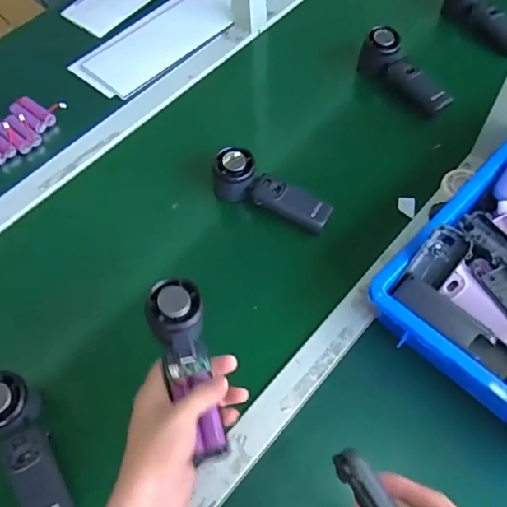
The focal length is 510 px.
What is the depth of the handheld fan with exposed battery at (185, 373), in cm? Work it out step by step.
Edge pixels: (166, 279), (200, 463)
True span ≈ 17.2 cm
Apparent span = √((200 − 166)² + (463 − 279)²) = 187 px
Depth = focal length × true span ÷ apparent span = 510 × 17.2 ÷ 187 = 46.9 cm
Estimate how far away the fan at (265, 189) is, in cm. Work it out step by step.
Edge pixels: (212, 167), (333, 209)
True span ≈ 16.5 cm
Apparent span = √((333 − 212)² + (209 − 167)²) = 128 px
Depth = focal length × true span ÷ apparent span = 510 × 16.5 ÷ 128 = 65.7 cm
